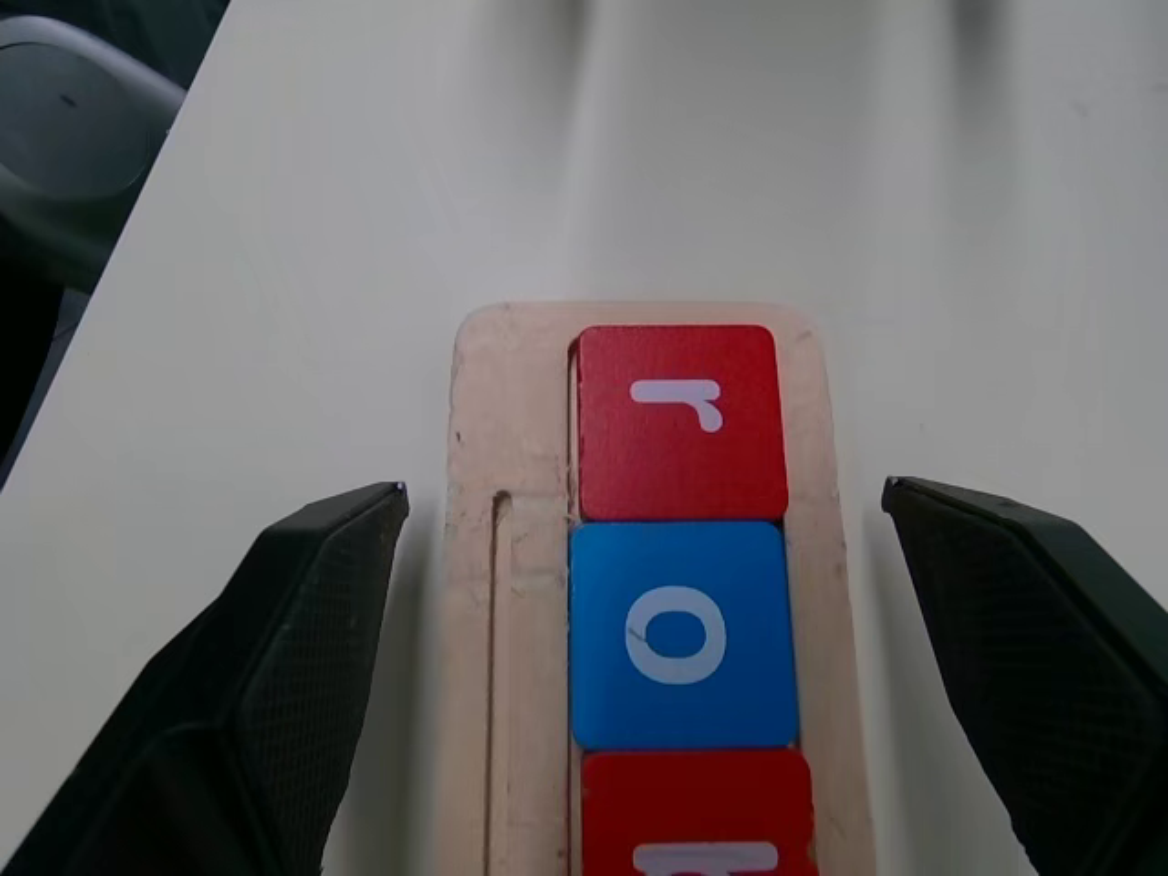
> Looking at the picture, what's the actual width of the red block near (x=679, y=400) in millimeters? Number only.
29
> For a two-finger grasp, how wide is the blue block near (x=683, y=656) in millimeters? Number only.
29
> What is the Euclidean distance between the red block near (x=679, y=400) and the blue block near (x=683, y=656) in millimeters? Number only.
36
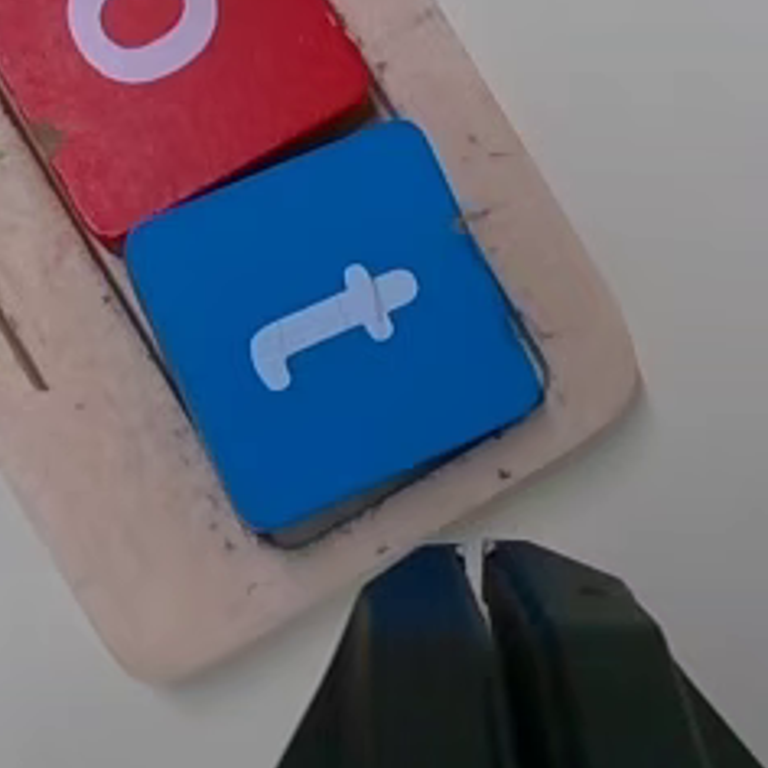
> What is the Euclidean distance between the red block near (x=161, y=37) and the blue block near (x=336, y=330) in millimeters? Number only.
36
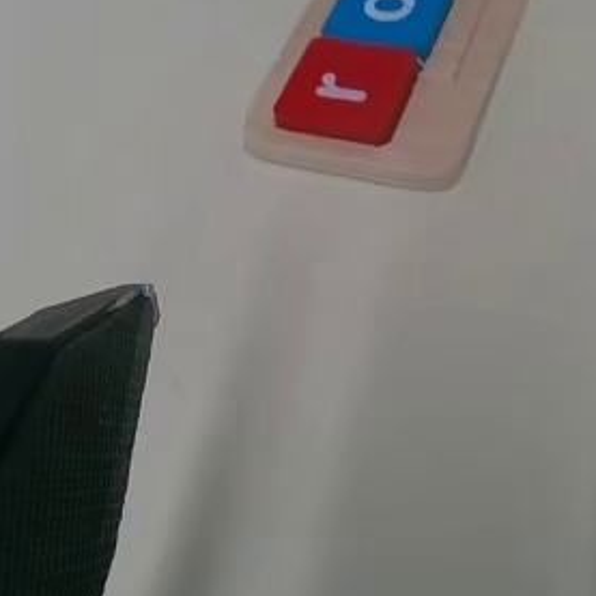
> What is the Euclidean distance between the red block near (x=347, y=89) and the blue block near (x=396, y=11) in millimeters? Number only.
33
